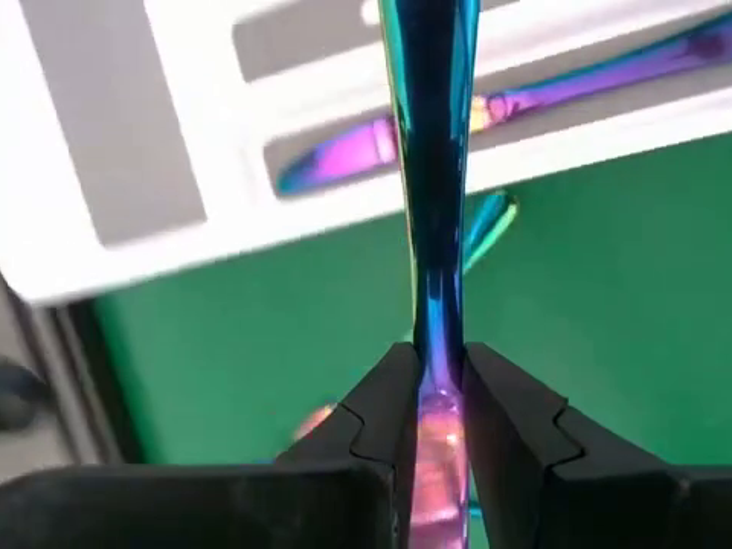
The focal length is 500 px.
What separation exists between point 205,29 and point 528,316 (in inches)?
8.56

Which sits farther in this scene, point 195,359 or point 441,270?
point 195,359

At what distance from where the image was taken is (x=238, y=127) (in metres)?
0.255

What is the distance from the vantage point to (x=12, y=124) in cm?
28.7

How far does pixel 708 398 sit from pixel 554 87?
0.164 meters

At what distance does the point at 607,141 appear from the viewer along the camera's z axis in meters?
0.175

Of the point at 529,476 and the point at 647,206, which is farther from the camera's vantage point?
the point at 647,206

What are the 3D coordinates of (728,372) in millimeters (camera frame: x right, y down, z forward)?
(171, 46, 218)

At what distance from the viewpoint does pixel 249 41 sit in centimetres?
25.1

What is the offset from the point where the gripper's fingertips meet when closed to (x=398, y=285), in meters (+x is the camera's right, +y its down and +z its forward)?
(-0.001, -0.014, 0.152)

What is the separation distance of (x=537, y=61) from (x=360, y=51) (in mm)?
83

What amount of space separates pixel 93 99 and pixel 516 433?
30.9cm

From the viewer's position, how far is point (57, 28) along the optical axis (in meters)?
0.292

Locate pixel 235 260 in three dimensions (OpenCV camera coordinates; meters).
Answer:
(-0.074, -0.008, 0.288)

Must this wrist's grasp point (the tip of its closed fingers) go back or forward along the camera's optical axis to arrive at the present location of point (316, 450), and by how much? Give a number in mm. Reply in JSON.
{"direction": "back", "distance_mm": 47}

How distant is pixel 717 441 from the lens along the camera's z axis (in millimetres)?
224

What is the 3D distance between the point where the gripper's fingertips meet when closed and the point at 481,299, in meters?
0.146

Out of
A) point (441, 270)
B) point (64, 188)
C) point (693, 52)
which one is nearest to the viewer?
point (441, 270)

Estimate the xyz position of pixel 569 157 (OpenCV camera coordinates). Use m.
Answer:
(0.077, -0.044, 0.180)

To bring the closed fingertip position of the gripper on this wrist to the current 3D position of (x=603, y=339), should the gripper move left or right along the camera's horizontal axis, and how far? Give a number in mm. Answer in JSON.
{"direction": "right", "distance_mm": 98}

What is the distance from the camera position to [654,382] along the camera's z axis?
0.229 meters

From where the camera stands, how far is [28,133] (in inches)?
11.56

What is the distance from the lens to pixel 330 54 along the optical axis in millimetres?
242

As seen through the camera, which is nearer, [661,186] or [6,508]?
[6,508]

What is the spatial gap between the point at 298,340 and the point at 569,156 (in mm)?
175

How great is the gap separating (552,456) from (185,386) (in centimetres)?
29.0

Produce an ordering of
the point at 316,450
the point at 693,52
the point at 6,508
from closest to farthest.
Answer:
the point at 6,508 → the point at 316,450 → the point at 693,52
